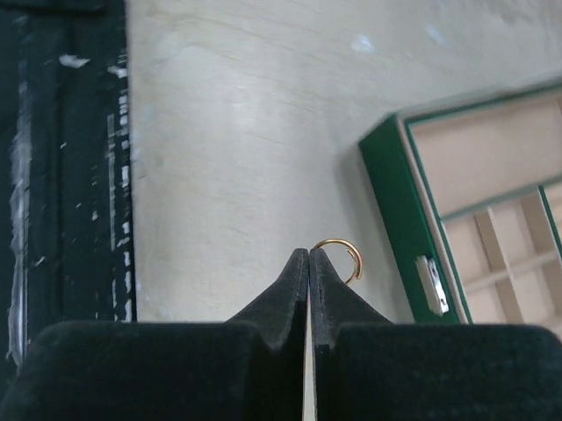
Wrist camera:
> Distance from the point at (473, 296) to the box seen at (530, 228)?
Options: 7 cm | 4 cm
7 cm
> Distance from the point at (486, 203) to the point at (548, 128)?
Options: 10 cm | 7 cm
10 cm
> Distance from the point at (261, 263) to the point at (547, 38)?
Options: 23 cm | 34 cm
34 cm
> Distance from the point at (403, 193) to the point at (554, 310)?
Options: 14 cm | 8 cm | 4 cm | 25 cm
14 cm
